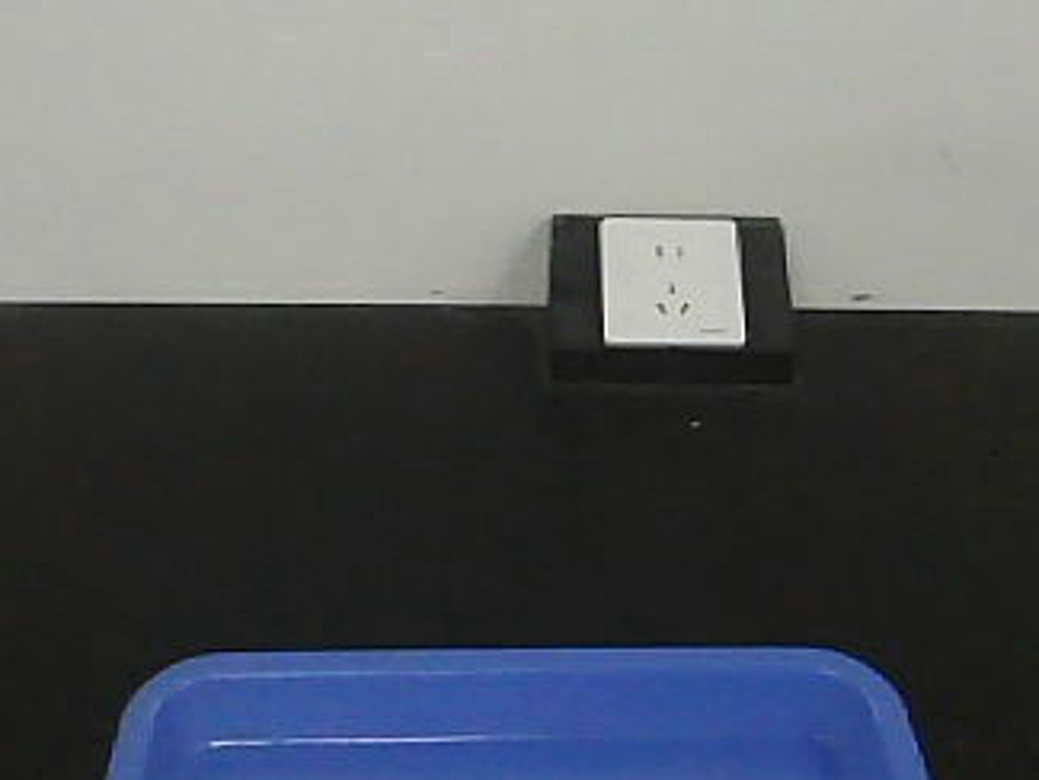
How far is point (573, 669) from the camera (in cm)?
69.7
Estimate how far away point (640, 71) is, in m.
0.96
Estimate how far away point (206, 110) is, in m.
0.97
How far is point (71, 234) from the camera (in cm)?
100.9
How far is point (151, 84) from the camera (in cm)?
96.4
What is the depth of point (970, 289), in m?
1.02
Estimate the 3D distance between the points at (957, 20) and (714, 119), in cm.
15.6
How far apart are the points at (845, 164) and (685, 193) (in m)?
0.10
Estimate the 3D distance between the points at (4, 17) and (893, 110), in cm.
54.2
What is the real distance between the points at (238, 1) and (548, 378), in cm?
29.5
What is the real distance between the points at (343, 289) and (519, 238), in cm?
12.0
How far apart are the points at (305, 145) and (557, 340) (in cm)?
19.9
